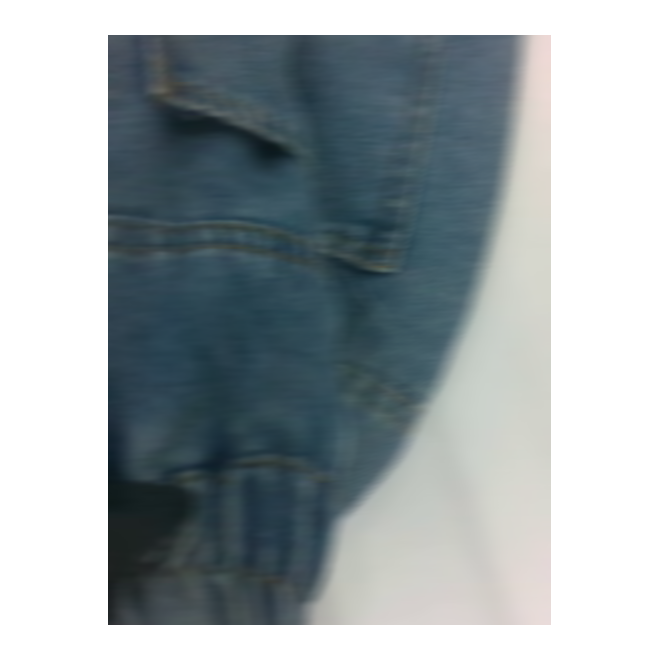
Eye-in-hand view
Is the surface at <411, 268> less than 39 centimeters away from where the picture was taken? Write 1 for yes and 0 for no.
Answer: 1
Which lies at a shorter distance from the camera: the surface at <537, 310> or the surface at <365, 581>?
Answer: Comparing the surface at <537, 310> and the surface at <365, 581>, the smaller distance from the camera belongs to the surface at <365, 581>.
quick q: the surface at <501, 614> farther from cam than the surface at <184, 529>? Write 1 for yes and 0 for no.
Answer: 1
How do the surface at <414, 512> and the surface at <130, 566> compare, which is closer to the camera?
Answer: Looking at the surface at <414, 512> and the surface at <130, 566>, what sits nearer the lens is the surface at <130, 566>.
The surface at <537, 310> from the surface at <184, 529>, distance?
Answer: The surface at <184, 529> lies at a distance from the surface at <537, 310> of about 14.6 centimeters.
